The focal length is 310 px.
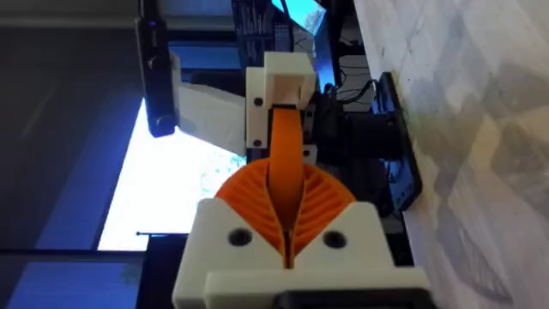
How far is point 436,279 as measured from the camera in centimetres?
32.8

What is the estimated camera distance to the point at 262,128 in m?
0.280

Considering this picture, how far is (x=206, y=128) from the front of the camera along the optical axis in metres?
0.334

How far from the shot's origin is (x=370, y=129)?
41.3 centimetres

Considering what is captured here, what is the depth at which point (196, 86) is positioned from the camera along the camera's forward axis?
0.336 meters

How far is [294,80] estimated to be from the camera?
199 mm

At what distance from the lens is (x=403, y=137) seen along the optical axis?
40.1 cm

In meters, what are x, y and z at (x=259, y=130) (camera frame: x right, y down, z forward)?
(-0.017, -0.017, 0.281)

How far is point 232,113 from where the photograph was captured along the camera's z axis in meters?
0.317

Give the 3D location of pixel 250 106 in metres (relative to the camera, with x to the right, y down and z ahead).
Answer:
(-0.023, -0.038, 0.269)

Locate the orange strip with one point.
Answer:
(286, 163)
